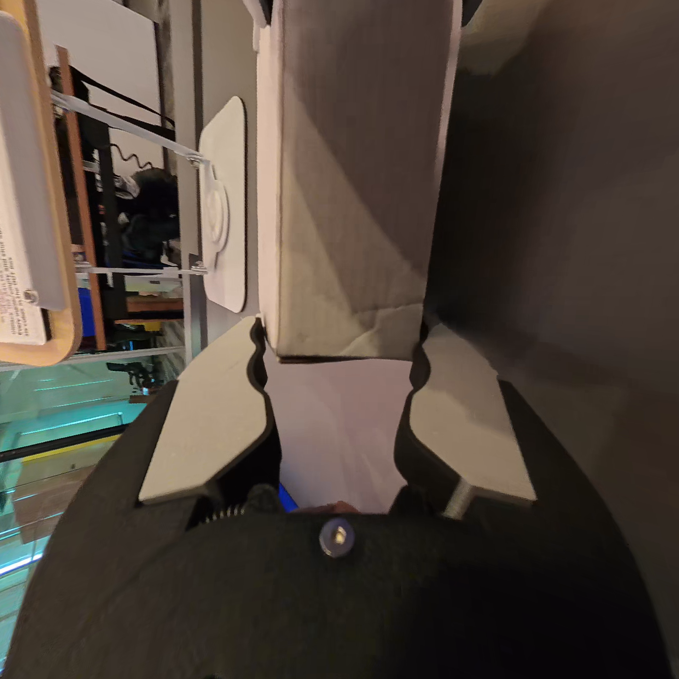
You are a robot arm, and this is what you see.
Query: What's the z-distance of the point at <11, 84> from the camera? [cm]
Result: roughly 21.2 centimetres
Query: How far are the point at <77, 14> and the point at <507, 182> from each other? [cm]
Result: roughly 518.9 centimetres
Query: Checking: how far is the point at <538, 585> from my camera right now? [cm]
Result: roughly 4.4 centimetres
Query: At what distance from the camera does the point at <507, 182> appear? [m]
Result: roughly 0.112 metres
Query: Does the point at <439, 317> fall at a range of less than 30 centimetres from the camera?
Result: yes
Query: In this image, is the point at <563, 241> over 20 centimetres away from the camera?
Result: no
